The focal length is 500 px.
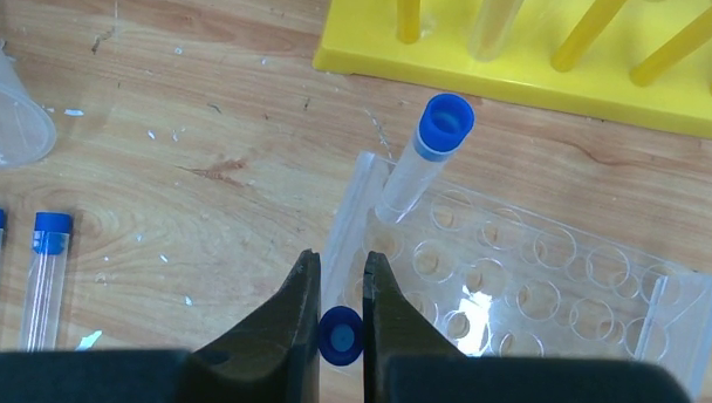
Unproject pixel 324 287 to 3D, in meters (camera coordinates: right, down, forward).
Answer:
(-0.013, 0.035, 0.206)

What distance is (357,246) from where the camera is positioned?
208mm

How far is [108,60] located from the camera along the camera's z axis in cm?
23.1

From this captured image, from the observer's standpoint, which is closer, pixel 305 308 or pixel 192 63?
pixel 305 308

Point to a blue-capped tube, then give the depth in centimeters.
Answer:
[341,336], 11.9 centimeters

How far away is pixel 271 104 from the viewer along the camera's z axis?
22.2cm

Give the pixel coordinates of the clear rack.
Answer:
[580, 287]

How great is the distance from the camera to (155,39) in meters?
0.231

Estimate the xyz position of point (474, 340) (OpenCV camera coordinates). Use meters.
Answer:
(0.047, 0.055, 0.198)

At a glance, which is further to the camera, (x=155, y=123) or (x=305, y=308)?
(x=155, y=123)

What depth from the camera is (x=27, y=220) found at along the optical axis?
0.726ft

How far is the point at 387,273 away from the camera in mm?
126

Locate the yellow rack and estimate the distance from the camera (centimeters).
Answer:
(697, 76), 19.7 centimeters

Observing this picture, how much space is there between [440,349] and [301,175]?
0.479ft

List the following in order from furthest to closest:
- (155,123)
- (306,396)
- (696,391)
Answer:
(155,123)
(696,391)
(306,396)

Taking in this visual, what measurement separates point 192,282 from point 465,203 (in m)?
0.119

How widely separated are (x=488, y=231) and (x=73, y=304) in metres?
0.177

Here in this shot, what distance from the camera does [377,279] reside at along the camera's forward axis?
0.120 m

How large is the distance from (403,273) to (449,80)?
83 mm

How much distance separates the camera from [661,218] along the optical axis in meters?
0.203
